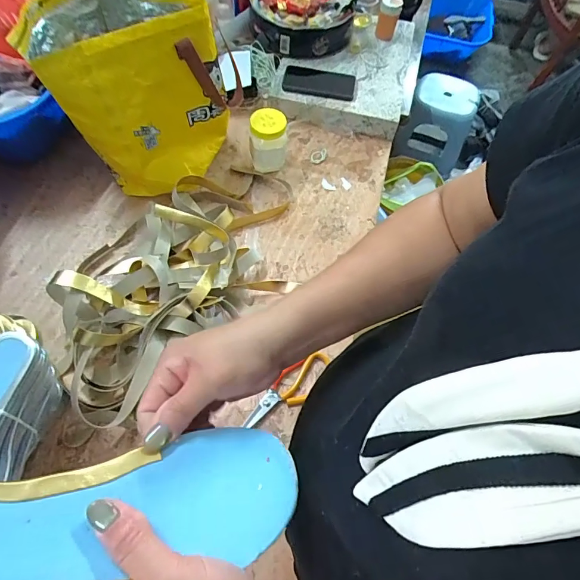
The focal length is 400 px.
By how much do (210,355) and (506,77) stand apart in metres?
2.589

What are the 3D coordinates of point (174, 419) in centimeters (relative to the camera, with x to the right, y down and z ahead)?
(-7.6, 8.5, 26.5)

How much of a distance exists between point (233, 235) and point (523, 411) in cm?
69.1

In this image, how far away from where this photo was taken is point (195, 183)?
781 millimetres

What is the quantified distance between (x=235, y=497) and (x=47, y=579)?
0.107m

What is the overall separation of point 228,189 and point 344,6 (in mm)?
547

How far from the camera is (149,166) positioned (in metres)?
0.743

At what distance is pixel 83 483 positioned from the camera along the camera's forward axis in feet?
0.751

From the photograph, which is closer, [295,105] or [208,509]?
[208,509]

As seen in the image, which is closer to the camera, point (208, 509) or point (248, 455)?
point (208, 509)

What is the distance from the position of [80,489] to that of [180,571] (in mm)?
74

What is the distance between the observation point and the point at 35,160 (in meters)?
0.757

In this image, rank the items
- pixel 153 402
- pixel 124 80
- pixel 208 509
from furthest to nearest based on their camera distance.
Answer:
pixel 124 80, pixel 153 402, pixel 208 509

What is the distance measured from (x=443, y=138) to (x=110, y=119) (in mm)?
1613

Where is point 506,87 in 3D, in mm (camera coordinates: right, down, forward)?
(1148, -1079, 2175)

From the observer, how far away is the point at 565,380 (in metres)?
0.130

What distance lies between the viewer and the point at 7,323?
1.959 ft

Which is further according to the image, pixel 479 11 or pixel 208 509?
pixel 479 11

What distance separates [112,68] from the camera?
0.606m

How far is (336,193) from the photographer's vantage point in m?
0.848

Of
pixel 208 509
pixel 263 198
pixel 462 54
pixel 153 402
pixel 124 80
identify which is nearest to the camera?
pixel 208 509

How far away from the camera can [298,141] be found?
91.1 cm

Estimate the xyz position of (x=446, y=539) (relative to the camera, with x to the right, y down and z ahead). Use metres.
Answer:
(0.055, 0.088, 0.145)
